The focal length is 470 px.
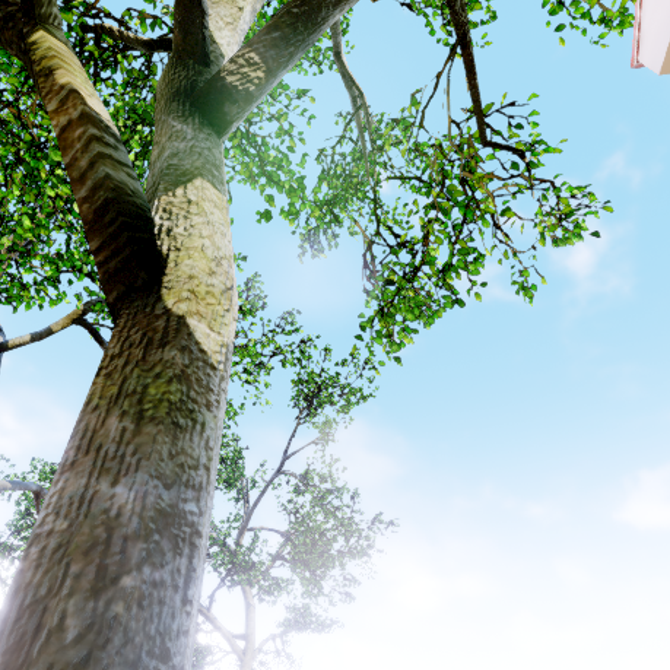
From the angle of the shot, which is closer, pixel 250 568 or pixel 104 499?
pixel 104 499

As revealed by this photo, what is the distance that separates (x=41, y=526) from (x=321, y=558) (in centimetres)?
3886

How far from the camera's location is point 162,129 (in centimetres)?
316

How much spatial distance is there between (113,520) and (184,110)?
2.75m

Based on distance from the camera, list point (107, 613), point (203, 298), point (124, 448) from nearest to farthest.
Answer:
point (107, 613), point (124, 448), point (203, 298)

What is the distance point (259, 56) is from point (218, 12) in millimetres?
1445

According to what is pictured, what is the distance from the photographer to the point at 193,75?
3.52 meters

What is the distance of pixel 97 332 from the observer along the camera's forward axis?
1560 cm

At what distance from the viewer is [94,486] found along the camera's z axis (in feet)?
4.34

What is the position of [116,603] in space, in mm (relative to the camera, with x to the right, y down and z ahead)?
(-557, 686, 1126)

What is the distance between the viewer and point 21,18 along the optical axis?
2.98 m

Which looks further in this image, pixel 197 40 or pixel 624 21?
pixel 624 21

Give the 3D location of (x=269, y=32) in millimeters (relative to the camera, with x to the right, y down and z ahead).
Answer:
(-445, -2016, 3358)

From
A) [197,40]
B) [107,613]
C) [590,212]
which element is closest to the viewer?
[107,613]

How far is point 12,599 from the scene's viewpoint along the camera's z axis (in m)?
1.12

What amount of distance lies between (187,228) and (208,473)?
1285 mm

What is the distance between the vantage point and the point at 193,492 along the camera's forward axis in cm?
150

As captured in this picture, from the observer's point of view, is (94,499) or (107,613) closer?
(107,613)

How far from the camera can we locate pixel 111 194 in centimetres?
225

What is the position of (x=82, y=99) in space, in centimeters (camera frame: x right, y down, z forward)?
(-129, -118, 250)

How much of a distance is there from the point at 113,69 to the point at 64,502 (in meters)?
8.59

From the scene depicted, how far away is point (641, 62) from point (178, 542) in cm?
254

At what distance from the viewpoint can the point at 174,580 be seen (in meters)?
1.28
